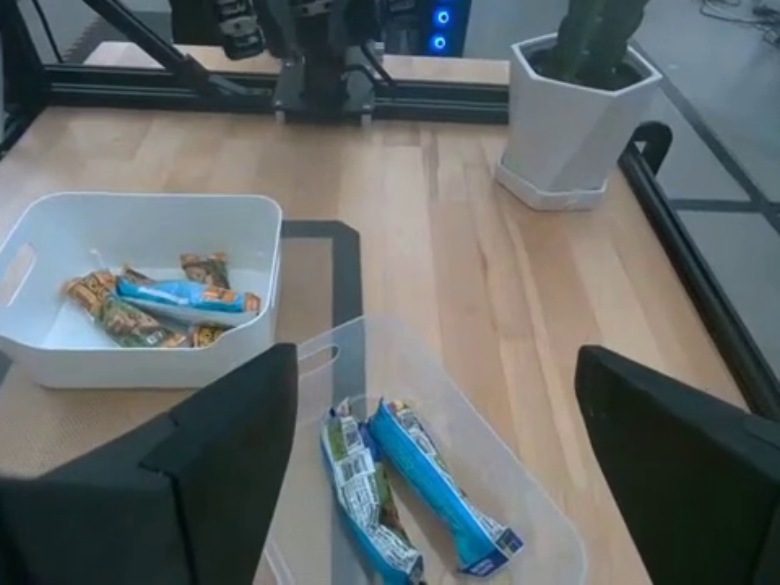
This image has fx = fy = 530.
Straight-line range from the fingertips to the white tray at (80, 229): 0.437 m.
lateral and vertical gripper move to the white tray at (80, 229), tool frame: Left by 0.273 m; down by 0.051 m.
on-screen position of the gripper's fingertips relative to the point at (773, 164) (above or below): Below.
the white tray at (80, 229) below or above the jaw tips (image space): Above.
